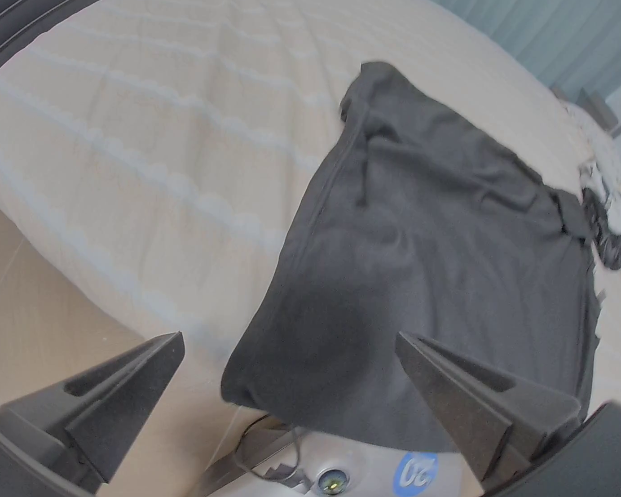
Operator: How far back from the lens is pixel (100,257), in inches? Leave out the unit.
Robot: 5.0
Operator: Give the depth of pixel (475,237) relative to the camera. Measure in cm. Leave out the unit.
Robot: 20.4
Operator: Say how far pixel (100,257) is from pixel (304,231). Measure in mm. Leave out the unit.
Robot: 150
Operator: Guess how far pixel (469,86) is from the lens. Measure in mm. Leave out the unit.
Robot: 337
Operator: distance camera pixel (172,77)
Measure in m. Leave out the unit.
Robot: 0.175
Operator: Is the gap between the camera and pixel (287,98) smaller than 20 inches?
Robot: Yes
